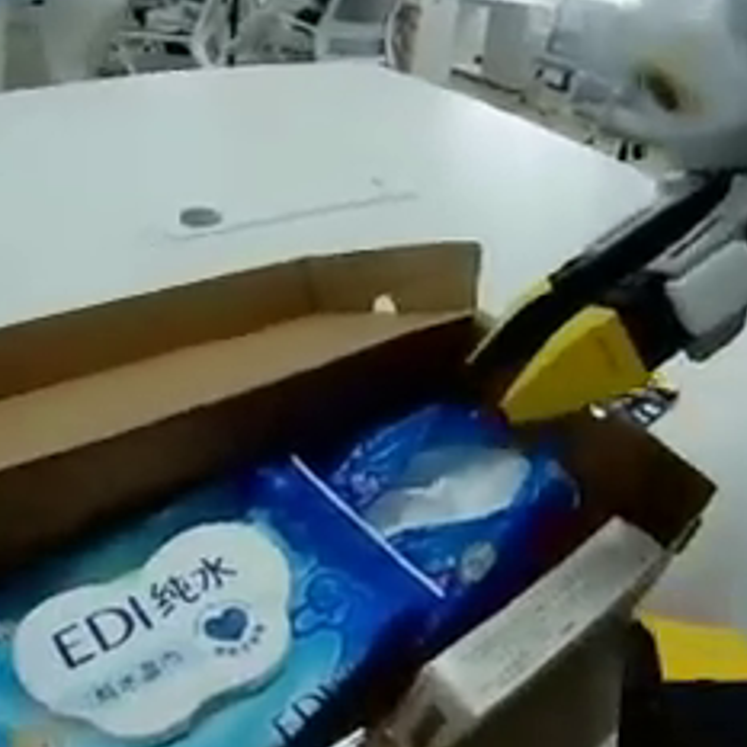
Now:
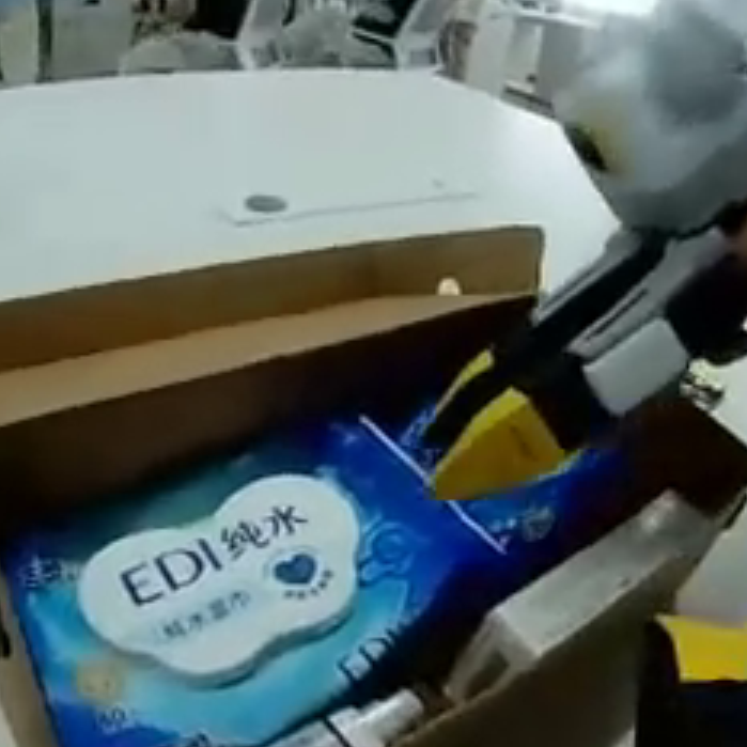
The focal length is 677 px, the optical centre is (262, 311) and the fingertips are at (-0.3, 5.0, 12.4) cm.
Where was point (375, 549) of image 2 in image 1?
[308, 597]
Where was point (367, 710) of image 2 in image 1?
out of view
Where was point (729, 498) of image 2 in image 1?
[681, 525]
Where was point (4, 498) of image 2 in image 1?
out of view
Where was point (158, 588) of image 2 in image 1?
[90, 649]
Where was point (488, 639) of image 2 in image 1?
[424, 693]
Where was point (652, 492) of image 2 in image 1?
[599, 521]
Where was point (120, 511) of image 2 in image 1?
[50, 568]
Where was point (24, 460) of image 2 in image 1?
out of view
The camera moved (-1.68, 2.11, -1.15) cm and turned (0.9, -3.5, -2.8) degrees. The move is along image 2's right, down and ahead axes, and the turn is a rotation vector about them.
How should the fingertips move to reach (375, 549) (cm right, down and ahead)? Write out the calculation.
In image 1: (308, 597)
Lens distortion: too large to triangulate
Depth by eye: about 24.5 cm
Right of the camera: about 4.3 cm
Down from the camera: about 9.1 cm
Offset = (right, down, depth) - fingertips = (4.3, 9.1, 24.5) - (-0.3, 5.0, 12.4) = (4.6, 4.1, 12.1) cm
Would the fingertips close on that exact spot? no
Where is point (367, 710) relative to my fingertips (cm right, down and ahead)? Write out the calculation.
In image 1: out of view, so can't triangulate
Depth by eye: about 20.1 cm
Right of the camera: about 3.6 cm
Down from the camera: about 13.6 cm
Offset = (right, down, depth) - fingertips = (3.6, 13.6, 20.1) - (-0.3, 5.0, 12.4) = (3.9, 8.6, 7.7) cm
Would the fingertips close on that exact spot? no
